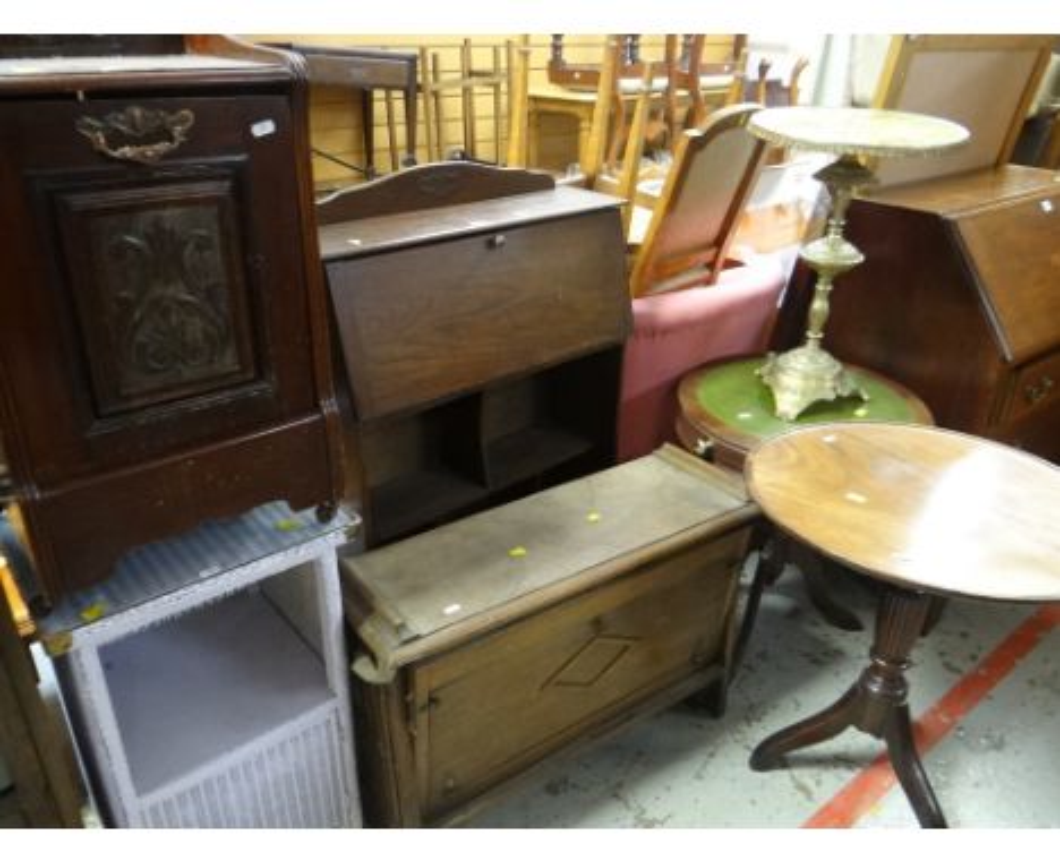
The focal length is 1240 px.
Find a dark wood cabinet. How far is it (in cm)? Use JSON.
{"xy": [472, 336], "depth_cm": 238.8}
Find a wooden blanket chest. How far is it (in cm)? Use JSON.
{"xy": [540, 628], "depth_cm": 224.9}
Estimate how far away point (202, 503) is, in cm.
191.2
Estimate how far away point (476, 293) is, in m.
2.383
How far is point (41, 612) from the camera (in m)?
1.868
